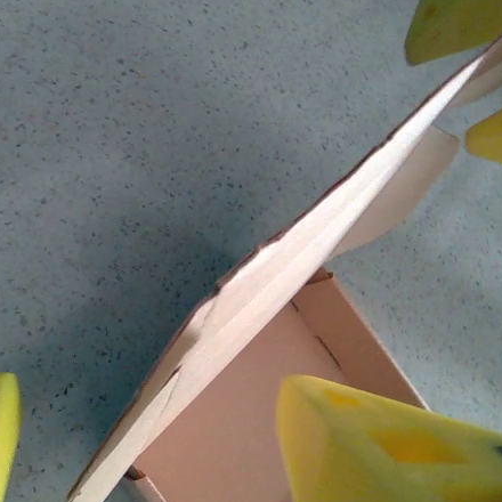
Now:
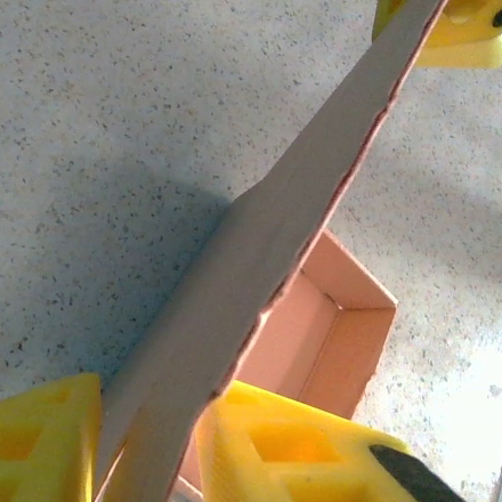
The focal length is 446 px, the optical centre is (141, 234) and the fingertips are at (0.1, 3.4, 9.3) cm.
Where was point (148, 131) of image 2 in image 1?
[210, 206]
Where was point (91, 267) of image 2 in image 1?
[142, 326]
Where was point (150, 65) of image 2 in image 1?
[219, 146]
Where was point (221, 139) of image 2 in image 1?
[276, 223]
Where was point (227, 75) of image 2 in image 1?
[288, 164]
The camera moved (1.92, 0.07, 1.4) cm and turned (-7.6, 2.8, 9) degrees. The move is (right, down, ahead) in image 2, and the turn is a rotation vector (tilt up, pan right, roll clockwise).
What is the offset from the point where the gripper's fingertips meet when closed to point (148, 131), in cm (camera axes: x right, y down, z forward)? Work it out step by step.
Match in image 1: (210, 206)
Lens distortion: small
Without the rotation = (210, 206) rotated by (7.6, -2.8, -9) degrees = (179, 137)
Parallax in x = 179 - 148 = 31 px
Pixels from centre = 179 - 141 = 38 px
Depth = (focal length * move right - pixels from centre * move ahead) / parallax = (446 * 1.92 - 38 * 1.4) / 31 = (856.32 - 53.2) / 31 = 803.12 / 31 = 25.9 cm
Right of the camera = (x - centre x) * depth / focal length = (148 - 141) * 25.9 / 446 = 0.4 cm
Down from the camera = (y - centre y) * depth / focal length = (131 - 234) * 25.9 / 446 = -6.0 cm
From the fingertips = (right, down, depth) - fingertips = (0.4, -6.0, 25.9) - (0.1, 3.4, 9.3) = (0.3, -9.4, 16.6) cm
Between the fingers? no
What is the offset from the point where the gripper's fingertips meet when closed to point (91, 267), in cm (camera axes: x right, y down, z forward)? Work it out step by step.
Match in image 1: (142, 326)
Lens distortion: small
Without the rotation = (142, 326) rotated by (7.6, -2.8, -9) degrees = (130, 266)
Parallax in x = 130 - 91 = 39 px
Pixels from centre = 130 - 141 = -11 px
Depth = (focal length * move right - pixels from centre * move ahead) / parallax = (446 * 1.92 - (-11) * 1.4) / 39 = (856.32 - (-15.4)) / 39 = 871.72 / 39 = 22.4 cm
Right of the camera = (x - centre x) * depth / focal length = (91 - 141) * 22.4 / 446 = -2.5 cm
Down from the camera = (y - centre y) * depth / focal length = (267 - 234) * 22.4 / 446 = 1.7 cm
From the fingertips = (right, down, depth) - fingertips = (-2.5, 1.7, 22.4) - (0.1, 3.4, 9.3) = (-2.6, -1.7, 13.1) cm
Between the fingers? no
